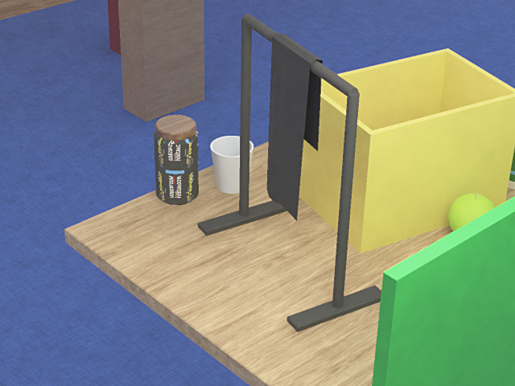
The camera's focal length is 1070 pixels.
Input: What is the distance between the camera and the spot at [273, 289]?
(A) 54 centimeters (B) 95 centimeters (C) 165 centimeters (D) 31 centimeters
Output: (C) 165 centimeters
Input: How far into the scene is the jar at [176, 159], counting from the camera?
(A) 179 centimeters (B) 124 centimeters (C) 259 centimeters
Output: (A) 179 centimeters
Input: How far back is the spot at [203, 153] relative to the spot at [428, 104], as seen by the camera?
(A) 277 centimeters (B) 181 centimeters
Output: (B) 181 centimeters
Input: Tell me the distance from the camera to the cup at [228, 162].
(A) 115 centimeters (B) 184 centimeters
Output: (B) 184 centimeters
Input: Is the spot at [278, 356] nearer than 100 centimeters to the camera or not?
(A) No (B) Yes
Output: (A) No
